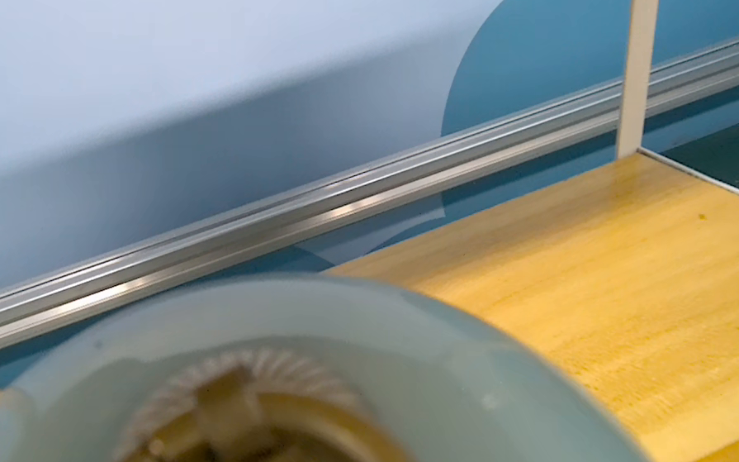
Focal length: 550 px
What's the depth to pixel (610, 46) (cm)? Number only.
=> 53.1
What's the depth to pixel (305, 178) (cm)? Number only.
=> 46.2
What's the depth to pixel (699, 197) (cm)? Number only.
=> 22.3
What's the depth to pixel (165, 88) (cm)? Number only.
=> 38.5
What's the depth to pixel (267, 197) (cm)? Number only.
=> 42.3
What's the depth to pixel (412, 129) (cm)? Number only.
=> 48.6
